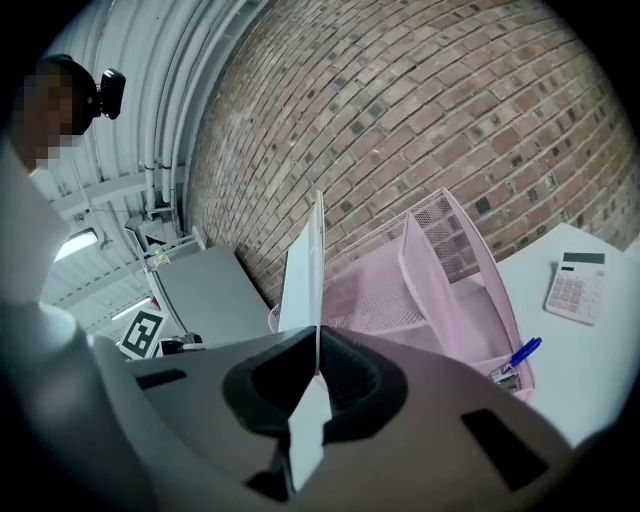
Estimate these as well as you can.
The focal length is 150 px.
Ranking the spot at pixel x=244, y=206 and the spot at pixel x=274, y=208 by depth, the farther comes out as the spot at pixel x=244, y=206.
Looking at the spot at pixel x=380, y=235 and the spot at pixel x=224, y=291, the camera sits closer to the spot at pixel x=380, y=235.
Of the spot at pixel x=334, y=180 and the spot at pixel x=444, y=202, the more remote from the camera is the spot at pixel x=334, y=180.
The distance from the camera to the spot at pixel x=412, y=141 is 32.0 cm.
Going straight from the spot at pixel x=244, y=206 to the spot at pixel x=224, y=291 covers 51.4 cm.
